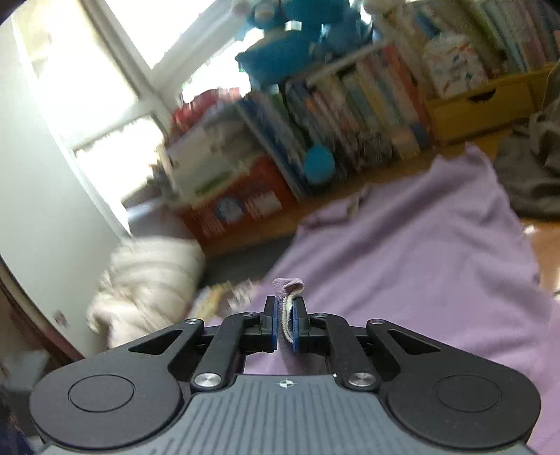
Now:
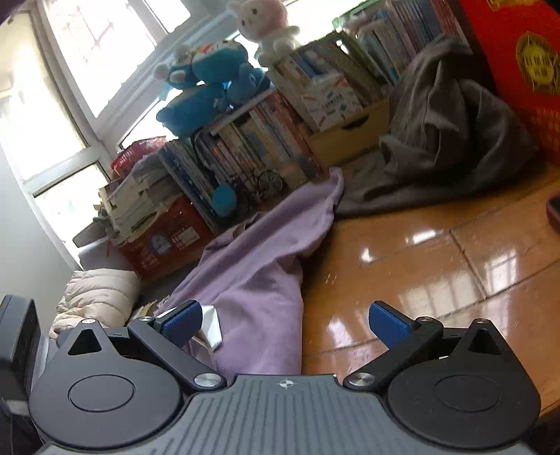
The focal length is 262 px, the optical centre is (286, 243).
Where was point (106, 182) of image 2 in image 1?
[163, 137]
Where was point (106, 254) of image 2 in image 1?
[160, 218]
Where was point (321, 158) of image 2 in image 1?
[439, 129]
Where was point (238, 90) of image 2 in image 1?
[340, 37]
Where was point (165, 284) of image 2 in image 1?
[239, 262]
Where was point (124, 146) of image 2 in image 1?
[186, 96]
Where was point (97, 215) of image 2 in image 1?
[152, 176]
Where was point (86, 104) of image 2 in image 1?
[138, 54]
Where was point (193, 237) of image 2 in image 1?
[273, 205]
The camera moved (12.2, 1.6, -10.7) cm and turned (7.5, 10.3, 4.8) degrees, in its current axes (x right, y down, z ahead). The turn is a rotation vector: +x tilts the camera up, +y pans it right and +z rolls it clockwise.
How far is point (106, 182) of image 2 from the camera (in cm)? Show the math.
Match in image 1: (163, 137)
Lens distortion: too large to triangulate
Estimated depth ≈ 86.8 cm
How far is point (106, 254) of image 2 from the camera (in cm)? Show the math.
Match in image 1: (160, 218)
Lens distortion: too large to triangulate
Estimated depth ≈ 74.9 cm
